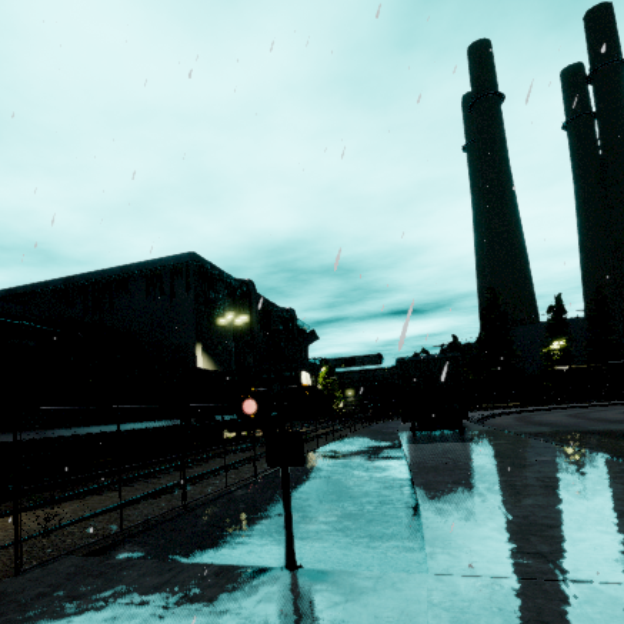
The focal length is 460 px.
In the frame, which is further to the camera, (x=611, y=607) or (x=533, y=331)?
(x=533, y=331)

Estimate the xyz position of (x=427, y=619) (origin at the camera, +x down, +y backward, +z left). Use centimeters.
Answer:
(263, -374, -97)

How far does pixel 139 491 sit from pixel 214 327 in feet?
108

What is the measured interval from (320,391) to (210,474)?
8.49 metres

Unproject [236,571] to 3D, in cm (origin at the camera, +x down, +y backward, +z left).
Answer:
(305, -495, 89)

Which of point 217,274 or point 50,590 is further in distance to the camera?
point 217,274

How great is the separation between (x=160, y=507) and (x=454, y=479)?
657 cm

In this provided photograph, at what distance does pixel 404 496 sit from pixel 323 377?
6397 centimetres

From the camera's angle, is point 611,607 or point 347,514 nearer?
point 611,607

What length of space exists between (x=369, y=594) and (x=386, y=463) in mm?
13041

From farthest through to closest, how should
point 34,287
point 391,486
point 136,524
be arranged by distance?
1. point 34,287
2. point 391,486
3. point 136,524

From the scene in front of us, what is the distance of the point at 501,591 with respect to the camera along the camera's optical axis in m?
4.28

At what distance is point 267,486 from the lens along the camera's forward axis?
11.6 metres

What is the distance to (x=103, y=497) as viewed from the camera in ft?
32.9

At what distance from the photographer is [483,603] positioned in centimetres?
404

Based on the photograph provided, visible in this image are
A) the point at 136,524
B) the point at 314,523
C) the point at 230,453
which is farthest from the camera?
the point at 230,453

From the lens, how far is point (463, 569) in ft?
15.9

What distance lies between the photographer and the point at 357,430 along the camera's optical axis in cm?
3369

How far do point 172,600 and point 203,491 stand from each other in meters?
6.61

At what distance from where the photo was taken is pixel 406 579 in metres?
4.63

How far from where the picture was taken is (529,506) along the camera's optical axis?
7611 millimetres

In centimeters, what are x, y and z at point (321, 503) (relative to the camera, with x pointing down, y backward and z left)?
(430, -981, -18)

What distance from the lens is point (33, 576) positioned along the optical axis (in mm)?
4948
